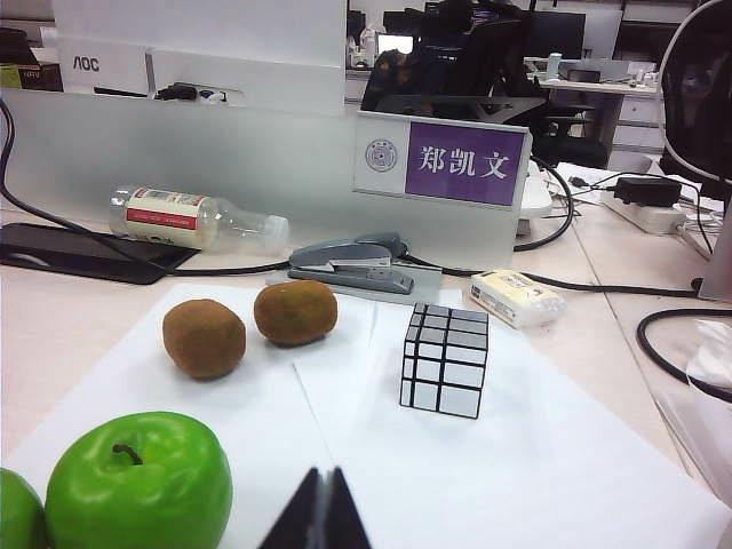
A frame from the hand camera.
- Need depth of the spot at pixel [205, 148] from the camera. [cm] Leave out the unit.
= 62.5
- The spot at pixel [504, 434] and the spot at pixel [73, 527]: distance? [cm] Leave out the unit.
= 26.1
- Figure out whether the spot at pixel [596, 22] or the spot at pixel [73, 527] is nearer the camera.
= spot at pixel [73, 527]
